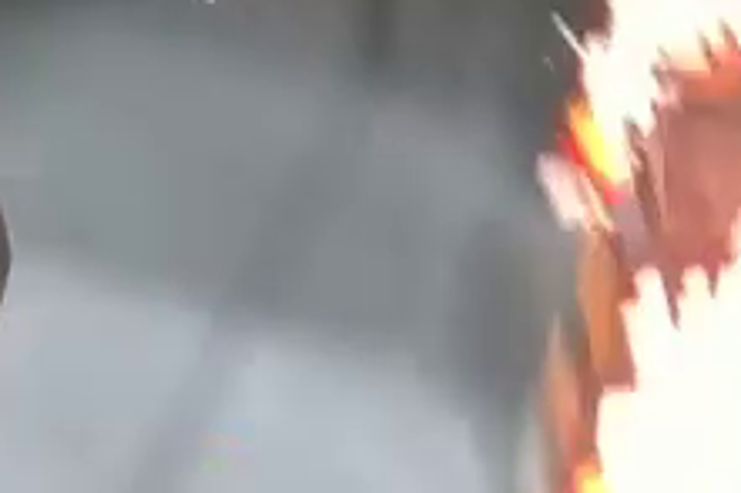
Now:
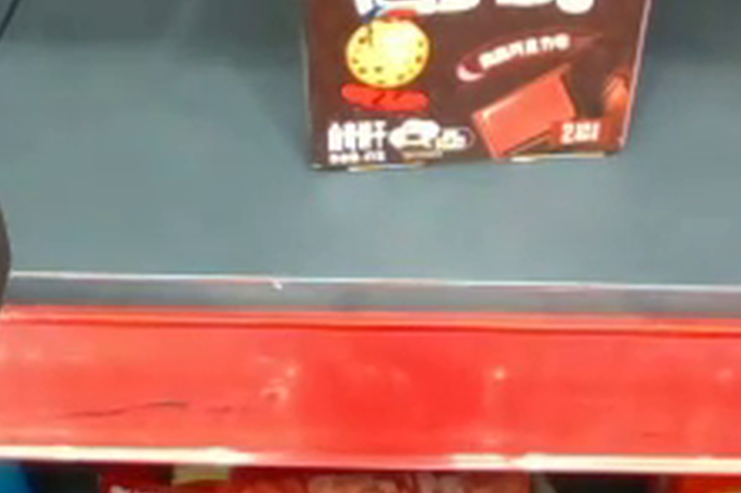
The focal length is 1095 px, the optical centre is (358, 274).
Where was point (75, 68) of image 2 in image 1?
[314, 359]
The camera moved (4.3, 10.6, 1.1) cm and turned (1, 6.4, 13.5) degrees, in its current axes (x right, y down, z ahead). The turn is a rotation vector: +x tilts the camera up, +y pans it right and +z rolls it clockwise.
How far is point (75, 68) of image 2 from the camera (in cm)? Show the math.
Same point in image 1: (314, 359)
Lens distortion: small
Without the rotation = (314, 359) rotated by (-1, -6.4, -13.5) degrees = (215, 401)
Parallax in y = 401 - 68 = 333 px
Pixels from centre = 401 - 274 = 127 px
Depth = (focal length * move down - pixels from centre * move ahead) / parallax = (1095 * 10.6 - 127 * 1.1) / 333 = (11607 - 139.7) / 333 = 11467.3 / 333 = 34.4 cm
